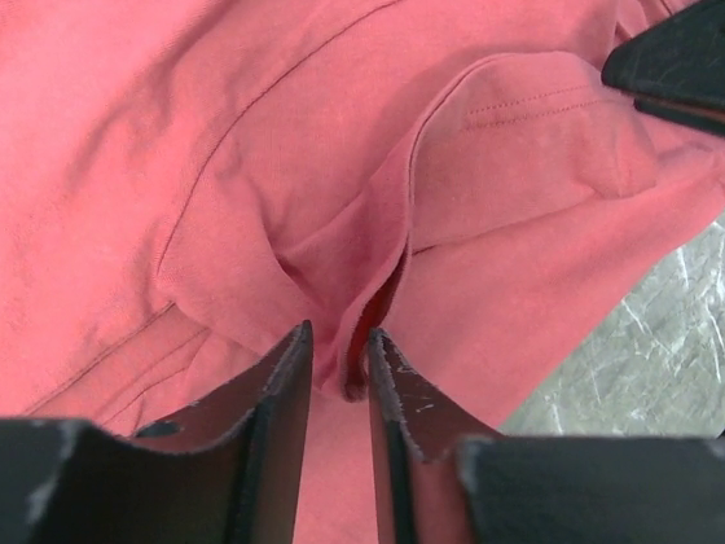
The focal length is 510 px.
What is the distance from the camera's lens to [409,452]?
6.3 centimetres

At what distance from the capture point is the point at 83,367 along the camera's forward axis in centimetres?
17.2

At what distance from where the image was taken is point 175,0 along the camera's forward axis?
0.171 meters

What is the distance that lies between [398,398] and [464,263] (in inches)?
4.96

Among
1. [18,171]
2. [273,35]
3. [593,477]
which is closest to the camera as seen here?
[593,477]

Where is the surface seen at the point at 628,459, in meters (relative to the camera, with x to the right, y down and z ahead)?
(0.017, 0.012, 0.032)

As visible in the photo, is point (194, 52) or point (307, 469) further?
point (307, 469)

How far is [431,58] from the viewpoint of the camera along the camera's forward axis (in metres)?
0.200

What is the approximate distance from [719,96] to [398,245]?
0.344 ft

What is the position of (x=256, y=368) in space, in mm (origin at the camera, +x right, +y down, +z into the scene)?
(-22, 20, 107)

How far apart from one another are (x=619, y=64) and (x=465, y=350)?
0.120 meters

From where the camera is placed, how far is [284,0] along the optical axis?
0.186 meters

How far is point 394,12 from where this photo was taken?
19.8cm

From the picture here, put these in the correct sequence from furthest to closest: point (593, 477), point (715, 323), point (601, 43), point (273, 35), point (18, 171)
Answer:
1. point (715, 323)
2. point (601, 43)
3. point (273, 35)
4. point (18, 171)
5. point (593, 477)

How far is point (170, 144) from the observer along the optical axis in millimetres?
175

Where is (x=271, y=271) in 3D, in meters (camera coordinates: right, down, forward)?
(-0.031, 0.000, 0.175)

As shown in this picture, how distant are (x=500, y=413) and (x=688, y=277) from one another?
0.124 m

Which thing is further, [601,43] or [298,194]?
[601,43]

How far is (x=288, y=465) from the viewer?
0.383 ft

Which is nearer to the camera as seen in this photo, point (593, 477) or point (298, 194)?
point (593, 477)

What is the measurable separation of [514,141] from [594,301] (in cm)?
8.9

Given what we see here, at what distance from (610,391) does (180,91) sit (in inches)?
8.95

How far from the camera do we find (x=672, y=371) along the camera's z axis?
25.2cm
